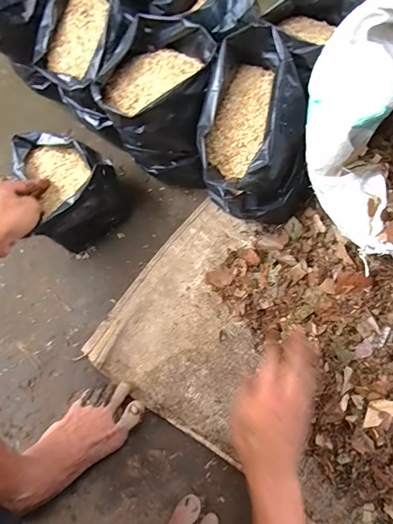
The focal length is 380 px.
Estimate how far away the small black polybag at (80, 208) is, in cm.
59.6
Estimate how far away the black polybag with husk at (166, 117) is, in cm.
59.3
